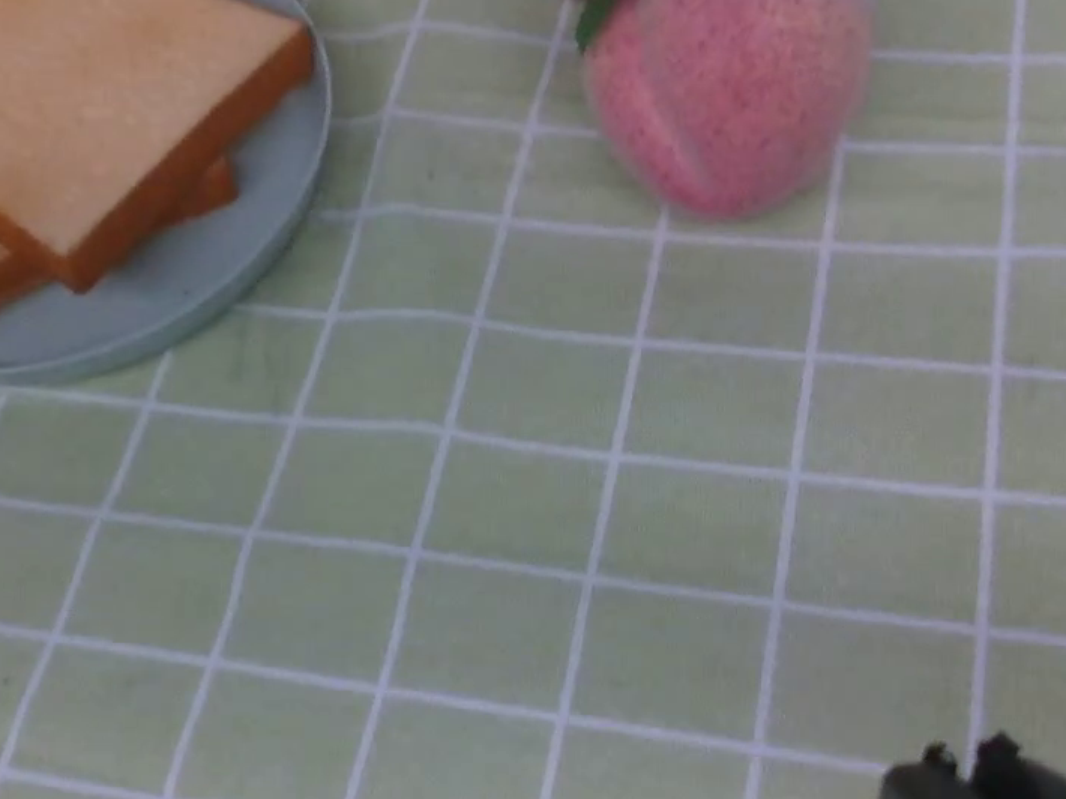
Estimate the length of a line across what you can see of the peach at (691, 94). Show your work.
True size ≈ 7.5 cm
Endpoints: (587, 94), (864, 94)
Apparent size = 864 - 587 = 277 px
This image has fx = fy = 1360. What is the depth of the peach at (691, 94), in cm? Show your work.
Distance from the camera = focal length × true size / apparent size = 1360 × 7.5 / 277 = 36.8 cm
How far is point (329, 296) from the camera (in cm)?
42.5
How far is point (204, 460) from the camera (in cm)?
40.4
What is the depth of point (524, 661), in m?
0.353
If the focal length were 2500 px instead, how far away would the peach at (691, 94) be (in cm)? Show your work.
Distance from the camera = focal length × true size / apparent size = 2500 × 7.5 / 277 = 67.7 cm
